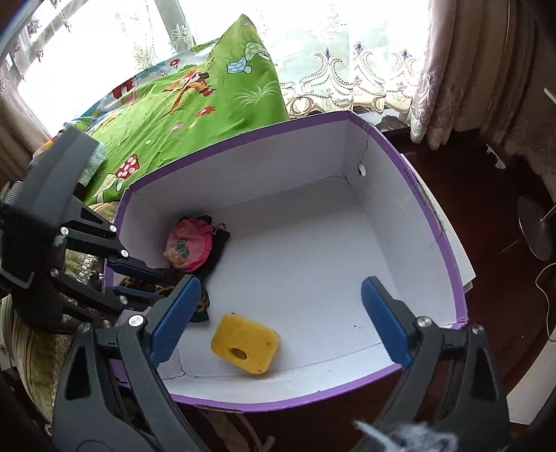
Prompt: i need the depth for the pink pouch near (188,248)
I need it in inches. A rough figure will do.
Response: Looks like 10 inches.

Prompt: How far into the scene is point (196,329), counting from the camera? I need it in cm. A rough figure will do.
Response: Roughly 23 centimeters.

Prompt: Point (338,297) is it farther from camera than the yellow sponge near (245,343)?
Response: Yes.

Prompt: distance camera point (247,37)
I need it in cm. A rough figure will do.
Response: About 29 centimeters from the camera.

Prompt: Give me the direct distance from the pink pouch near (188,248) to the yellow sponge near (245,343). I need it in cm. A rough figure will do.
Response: roughly 14 centimeters

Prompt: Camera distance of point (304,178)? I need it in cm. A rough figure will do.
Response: Point (304,178) sits about 30 centimeters away.

